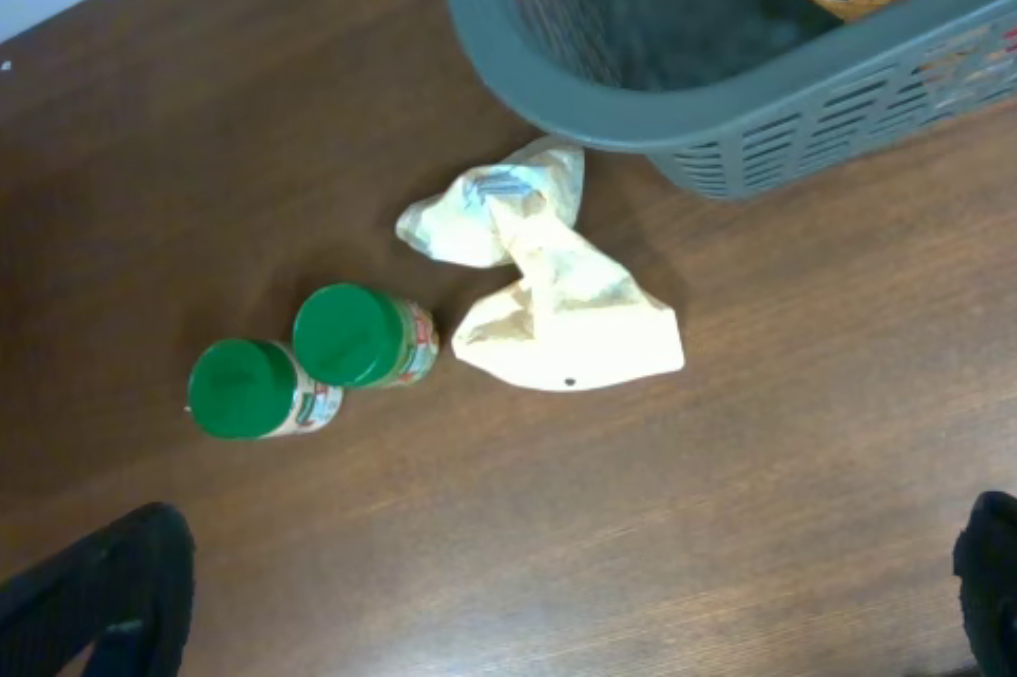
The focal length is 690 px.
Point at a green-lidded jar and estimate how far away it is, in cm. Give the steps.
Position in the image: (254, 393)
Endpoints: (265, 342), (265, 437)
Size in pixels = 437 - 342 = 95 px
True size ≈ 6.3 cm
Depth = focal length · true size / size in pixels = 690 · 6.3 / 95 = 45.8 cm
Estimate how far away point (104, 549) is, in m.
0.078
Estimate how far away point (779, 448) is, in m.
0.450
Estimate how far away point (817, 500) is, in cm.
44.1
